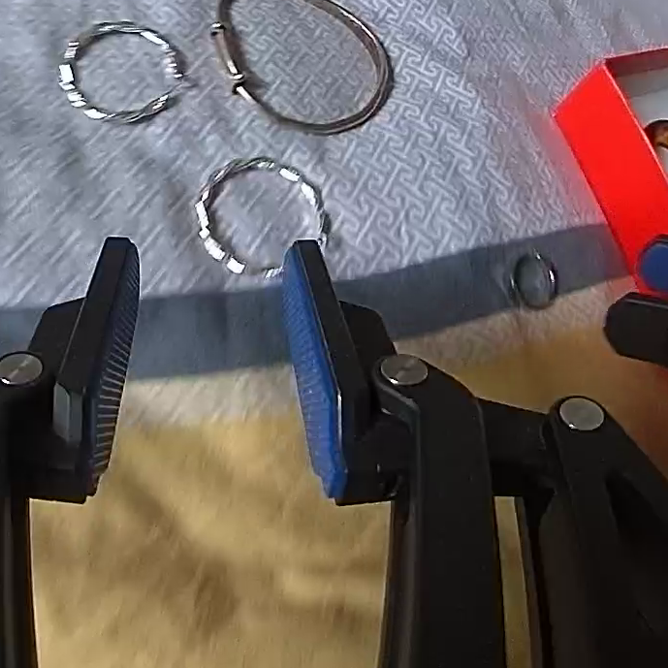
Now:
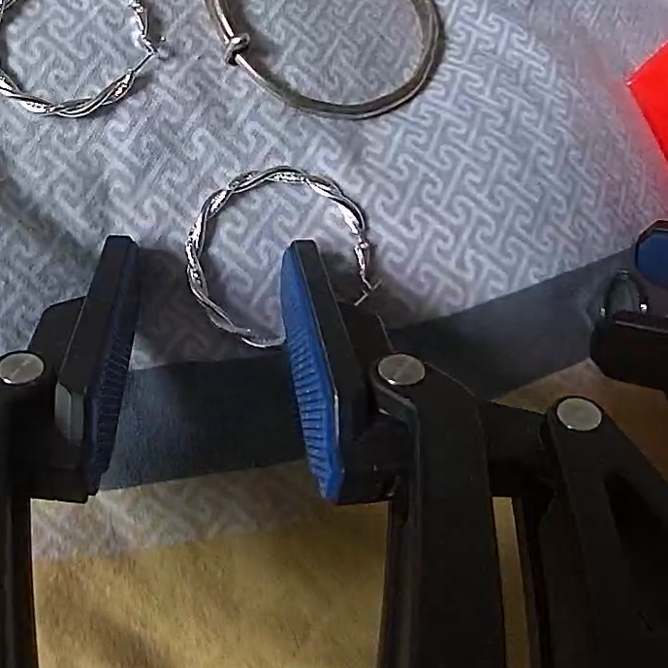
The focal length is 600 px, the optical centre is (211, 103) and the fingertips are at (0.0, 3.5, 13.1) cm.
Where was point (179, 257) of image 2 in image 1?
[195, 217]
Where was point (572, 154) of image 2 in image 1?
[488, 163]
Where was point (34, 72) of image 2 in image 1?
[97, 92]
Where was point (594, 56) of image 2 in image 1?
[520, 94]
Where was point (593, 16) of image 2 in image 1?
[523, 65]
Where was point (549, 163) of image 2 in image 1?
[467, 168]
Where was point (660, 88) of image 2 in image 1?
[575, 118]
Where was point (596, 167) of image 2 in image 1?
[510, 173]
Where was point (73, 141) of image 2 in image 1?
[123, 138]
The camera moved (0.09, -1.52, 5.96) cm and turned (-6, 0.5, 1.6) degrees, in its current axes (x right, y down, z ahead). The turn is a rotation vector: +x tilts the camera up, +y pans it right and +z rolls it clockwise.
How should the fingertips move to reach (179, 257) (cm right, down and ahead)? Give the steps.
In image 1: (195, 217)
Lens distortion: small
Without the rotation = (195, 217) rotated by (6, -0.5, -1.6) degrees = (192, 153)
Disparity in y = 153 - 257 = -104 px
Pixels from centre = 153 - 103 = 50 px
Depth = (focal length * move down - pixels from centre * move ahead) / disparity = (600 * (-1.52) - 50 * 5.96) / (-104) = (-912 - 298) / (-104) = -1210 / (-104) = 11.6 cm
Right of the camera = (x - centre x) * depth / focal length = (179 - 211) * 11.6 / 600 = -0.6 cm
Down from the camera = (y - centre y) * depth / focal length = (257 - 103) * 11.6 / 600 = 3.0 cm
Offset = (right, down, depth) - fingertips = (-0.6, 3.0, 11.6) - (0.0, 3.5, 13.1) = (-0.6, -0.5, -1.5) cm
Would the fingertips close on that exact spot? yes
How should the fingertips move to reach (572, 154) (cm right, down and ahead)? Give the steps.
In image 1: (488, 163)
Lens distortion: too large to triangulate
Estimated depth ~ 14.1 cm
Right of the camera ~ 9.8 cm
Down from the camera ~ 1.4 cm
Offset = (right, down, depth) - fingertips = (9.8, 1.4, 14.1) - (0.0, 3.5, 13.1) = (9.8, -2.1, 1.0) cm
Would the fingertips close on that exact spot? no
